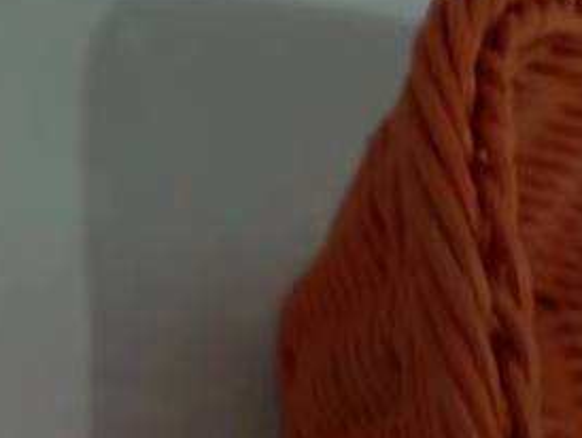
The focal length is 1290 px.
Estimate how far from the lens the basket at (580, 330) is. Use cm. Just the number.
31.6
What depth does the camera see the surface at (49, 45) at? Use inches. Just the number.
10.2
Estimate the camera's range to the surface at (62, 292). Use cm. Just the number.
24.6
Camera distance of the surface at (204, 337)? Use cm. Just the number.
26.1
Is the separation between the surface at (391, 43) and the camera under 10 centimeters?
no
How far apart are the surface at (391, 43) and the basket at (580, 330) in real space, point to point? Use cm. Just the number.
8.0
